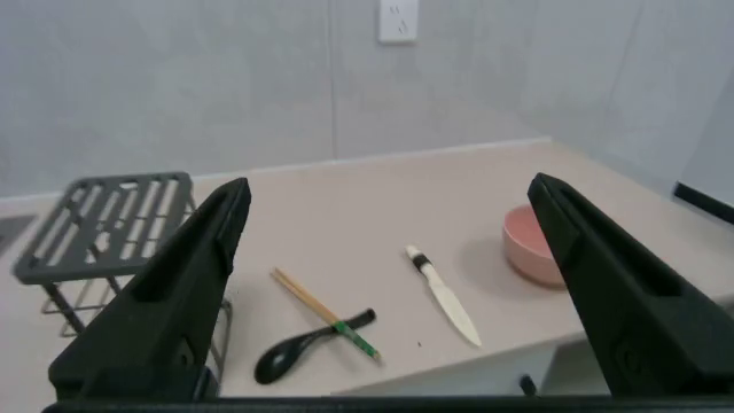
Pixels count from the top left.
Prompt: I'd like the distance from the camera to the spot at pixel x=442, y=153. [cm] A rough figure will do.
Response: About 99 cm.

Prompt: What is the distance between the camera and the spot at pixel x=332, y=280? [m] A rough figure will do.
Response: 0.57 m.

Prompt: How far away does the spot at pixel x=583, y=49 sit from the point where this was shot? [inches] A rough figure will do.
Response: 37 in, roughly.

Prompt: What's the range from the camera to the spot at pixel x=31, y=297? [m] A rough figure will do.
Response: About 0.54 m.

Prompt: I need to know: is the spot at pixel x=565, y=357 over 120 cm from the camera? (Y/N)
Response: N

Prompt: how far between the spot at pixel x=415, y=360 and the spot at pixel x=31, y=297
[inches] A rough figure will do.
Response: Around 22 in, point to point.

